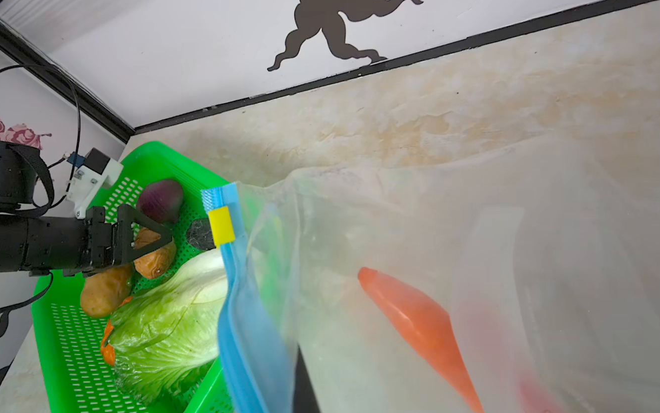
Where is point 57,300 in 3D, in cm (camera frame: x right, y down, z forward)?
(-37.6, 12.1, 42.5)

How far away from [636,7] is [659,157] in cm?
16.3

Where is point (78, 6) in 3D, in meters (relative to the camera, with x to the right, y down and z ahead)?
(-0.428, -0.318, 0.481)

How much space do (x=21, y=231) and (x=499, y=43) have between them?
0.557 meters

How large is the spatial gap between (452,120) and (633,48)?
15.7 cm

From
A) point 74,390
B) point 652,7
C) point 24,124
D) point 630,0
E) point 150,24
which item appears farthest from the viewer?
point 24,124

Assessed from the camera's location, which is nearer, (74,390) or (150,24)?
(74,390)

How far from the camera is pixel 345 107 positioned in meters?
0.462

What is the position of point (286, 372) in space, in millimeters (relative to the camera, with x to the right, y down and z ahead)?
(-11, 36, 82)

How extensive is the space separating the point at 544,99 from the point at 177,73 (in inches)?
22.11

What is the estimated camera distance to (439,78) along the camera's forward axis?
0.418m

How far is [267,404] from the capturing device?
0.073 m

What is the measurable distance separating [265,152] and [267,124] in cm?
5.3

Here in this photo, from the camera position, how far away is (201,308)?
0.302 meters

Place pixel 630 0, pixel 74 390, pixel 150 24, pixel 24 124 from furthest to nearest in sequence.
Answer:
pixel 24 124 → pixel 150 24 → pixel 630 0 → pixel 74 390

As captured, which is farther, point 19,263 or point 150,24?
point 150,24

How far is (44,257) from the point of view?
32.3 cm

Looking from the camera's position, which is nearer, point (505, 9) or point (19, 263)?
point (19, 263)

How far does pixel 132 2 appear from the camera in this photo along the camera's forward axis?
46.6 centimetres

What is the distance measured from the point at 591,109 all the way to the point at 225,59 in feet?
1.606

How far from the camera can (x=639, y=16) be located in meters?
0.351

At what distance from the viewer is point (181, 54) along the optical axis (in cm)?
54.3

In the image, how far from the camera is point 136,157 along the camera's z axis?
0.473 meters
